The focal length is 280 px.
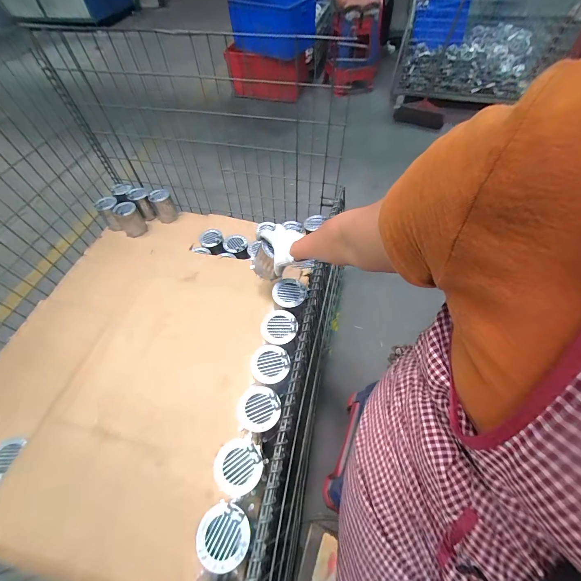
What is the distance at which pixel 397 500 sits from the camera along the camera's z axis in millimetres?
326

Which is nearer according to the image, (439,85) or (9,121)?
(9,121)

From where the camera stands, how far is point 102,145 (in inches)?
42.90

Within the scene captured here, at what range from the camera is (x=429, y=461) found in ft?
0.937

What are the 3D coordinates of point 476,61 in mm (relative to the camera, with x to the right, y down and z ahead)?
(1200, -1478, 1817)

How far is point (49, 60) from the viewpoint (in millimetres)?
855

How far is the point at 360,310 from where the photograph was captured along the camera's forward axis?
1.221 metres

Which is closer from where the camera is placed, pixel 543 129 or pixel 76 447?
pixel 543 129

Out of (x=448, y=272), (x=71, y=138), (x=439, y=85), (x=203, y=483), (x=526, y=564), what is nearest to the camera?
(x=448, y=272)

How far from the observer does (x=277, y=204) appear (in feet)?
3.912

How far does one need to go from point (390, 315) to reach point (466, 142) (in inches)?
42.53

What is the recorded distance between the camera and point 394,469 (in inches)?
13.19

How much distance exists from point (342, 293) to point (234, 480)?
89.0 cm

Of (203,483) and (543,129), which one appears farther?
(203,483)

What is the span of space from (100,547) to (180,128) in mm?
1403

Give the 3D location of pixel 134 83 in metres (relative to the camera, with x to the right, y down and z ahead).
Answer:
(-0.485, -0.641, 0.866)

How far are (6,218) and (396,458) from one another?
121.2 centimetres

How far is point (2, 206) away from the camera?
84.4 cm

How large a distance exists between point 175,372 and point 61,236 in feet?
2.454

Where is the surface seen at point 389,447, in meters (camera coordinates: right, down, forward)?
(0.124, 0.196, 0.346)

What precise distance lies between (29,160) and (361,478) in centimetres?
126.0

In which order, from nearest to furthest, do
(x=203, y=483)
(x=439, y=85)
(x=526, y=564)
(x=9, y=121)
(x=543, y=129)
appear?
1. (x=543, y=129)
2. (x=526, y=564)
3. (x=203, y=483)
4. (x=9, y=121)
5. (x=439, y=85)

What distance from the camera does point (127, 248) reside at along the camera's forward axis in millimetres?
1095
